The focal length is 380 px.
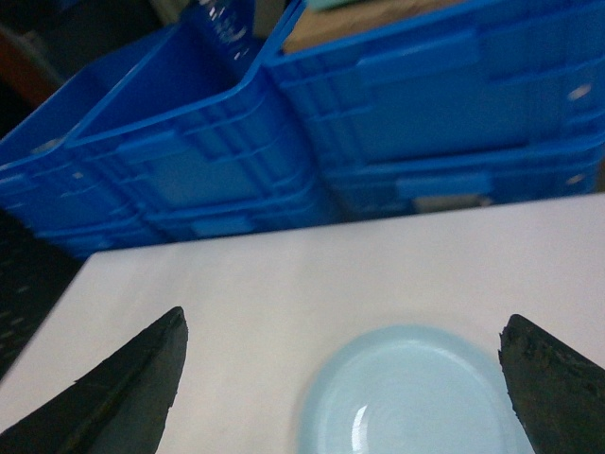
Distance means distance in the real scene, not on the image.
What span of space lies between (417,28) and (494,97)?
0.10 metres

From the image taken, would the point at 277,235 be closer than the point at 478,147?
No

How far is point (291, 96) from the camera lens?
0.42m

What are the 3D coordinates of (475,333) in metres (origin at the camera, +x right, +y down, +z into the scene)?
(0.153, 0.088, 0.344)

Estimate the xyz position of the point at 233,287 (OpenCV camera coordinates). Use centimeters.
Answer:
(-9.9, 6.7, 50.9)

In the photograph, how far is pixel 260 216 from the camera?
1.779ft

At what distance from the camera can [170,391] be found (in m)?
0.09

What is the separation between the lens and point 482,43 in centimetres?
32.2

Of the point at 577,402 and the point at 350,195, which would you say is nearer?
the point at 577,402

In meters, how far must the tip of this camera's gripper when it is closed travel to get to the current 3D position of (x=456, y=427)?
0.26

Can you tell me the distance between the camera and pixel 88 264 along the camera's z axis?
0.71 m

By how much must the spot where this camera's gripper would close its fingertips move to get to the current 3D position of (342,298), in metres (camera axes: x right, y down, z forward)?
(0.030, 0.046, 0.327)

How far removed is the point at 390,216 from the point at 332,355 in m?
0.23

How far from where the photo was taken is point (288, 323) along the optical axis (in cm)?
43.7

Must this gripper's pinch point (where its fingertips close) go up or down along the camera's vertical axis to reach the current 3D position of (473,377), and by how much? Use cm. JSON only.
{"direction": "down", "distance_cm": 9.6}

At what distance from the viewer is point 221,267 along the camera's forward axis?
544 mm

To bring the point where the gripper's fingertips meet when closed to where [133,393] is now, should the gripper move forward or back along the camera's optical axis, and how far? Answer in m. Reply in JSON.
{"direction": "back", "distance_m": 0.027}

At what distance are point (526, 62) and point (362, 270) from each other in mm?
256

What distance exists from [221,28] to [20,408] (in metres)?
0.67

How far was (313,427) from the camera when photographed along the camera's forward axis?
34.5cm

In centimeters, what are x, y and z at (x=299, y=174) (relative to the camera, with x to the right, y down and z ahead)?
(-1.1, -7.9, 47.8)

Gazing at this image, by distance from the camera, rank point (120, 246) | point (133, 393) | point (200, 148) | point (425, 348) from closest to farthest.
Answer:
point (133, 393) < point (425, 348) < point (200, 148) < point (120, 246)

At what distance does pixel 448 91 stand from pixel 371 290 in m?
0.22

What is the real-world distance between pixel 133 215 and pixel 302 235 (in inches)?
12.00

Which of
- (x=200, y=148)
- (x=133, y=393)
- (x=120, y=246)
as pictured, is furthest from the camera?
(x=120, y=246)

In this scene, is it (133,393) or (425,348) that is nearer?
(133,393)

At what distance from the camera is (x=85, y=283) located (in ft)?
2.20
